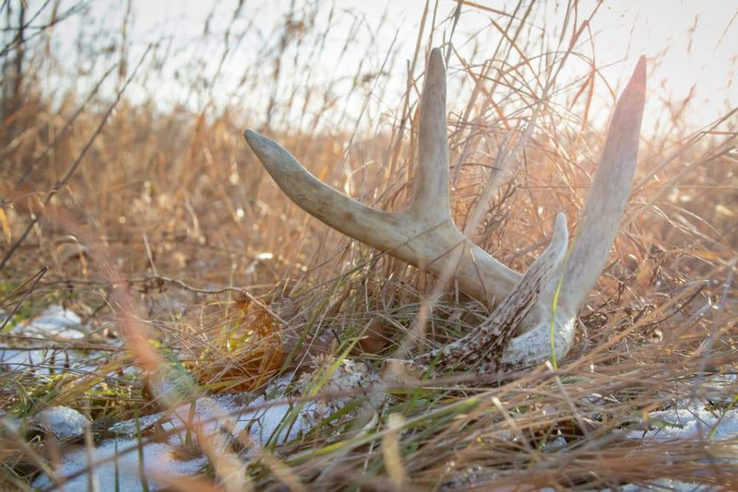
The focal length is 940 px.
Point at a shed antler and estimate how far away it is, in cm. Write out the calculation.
Pixel: (466, 258)
Endpoints: (250, 145), (604, 263)
Size in the image = √((604 - 250)² + (263 - 145)²) = 373 px
True size ≈ 30.6 cm
Depth = focal length · true size / size in the image = 940 · 30.6 / 373 = 77.1 cm
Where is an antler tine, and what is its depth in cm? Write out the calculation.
Pixel: (607, 194)
Endpoints: (572, 312), (644, 56)
Size in the image = √((644 - 572)² + (312 - 56)²) = 266 px
True size ≈ 22.3 cm
Depth = focal length · true size / size in the image = 940 · 22.3 / 266 = 78.8 cm
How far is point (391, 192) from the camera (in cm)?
89.6
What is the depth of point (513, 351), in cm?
70.5
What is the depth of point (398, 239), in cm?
77.3
